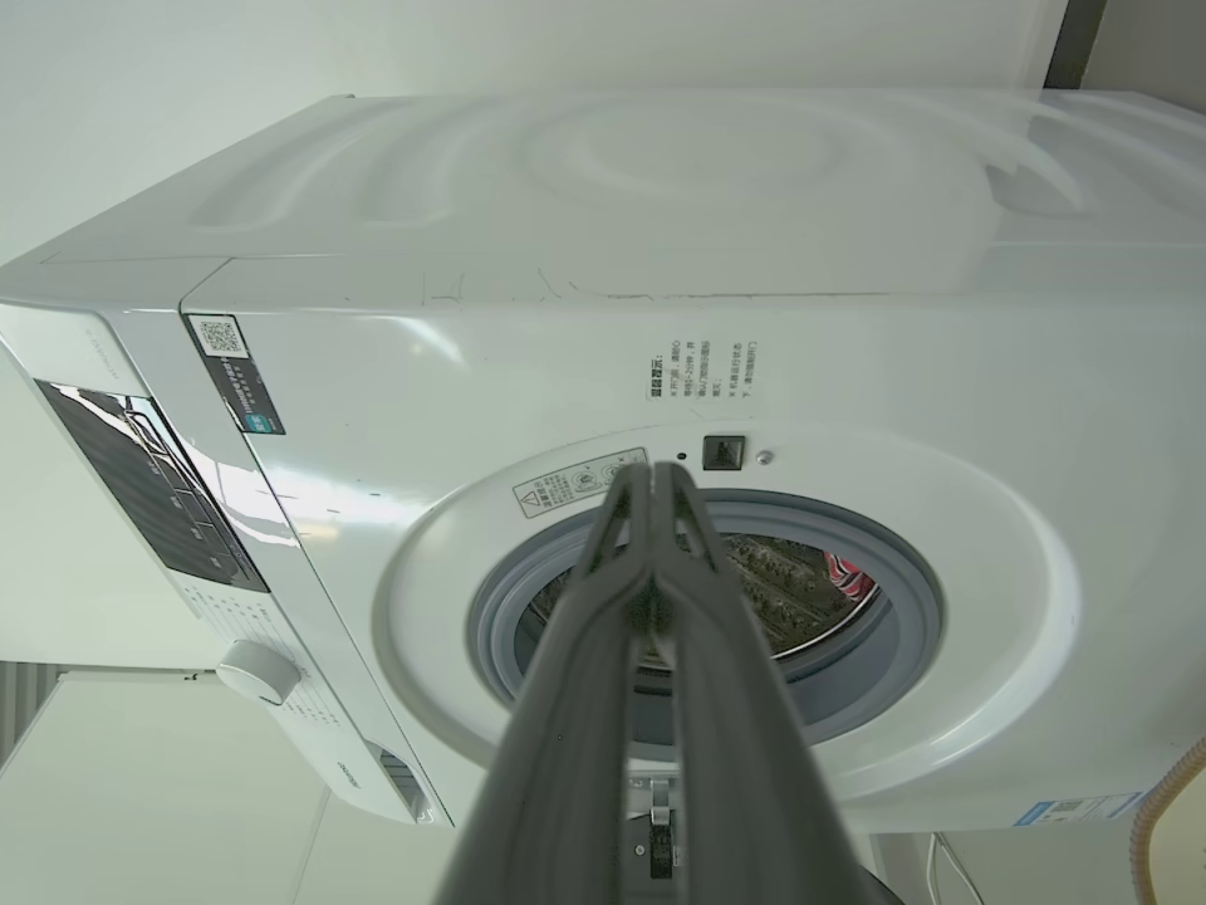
- Which horizontal direction does the washing machine at pixel x=1019, y=334 take toward the warning sticker in this image, right or left?
- Left
- Hey, quick question: would the warning sticker be narrow enough for the gripper if the fingers open to 60 mm?
- Yes
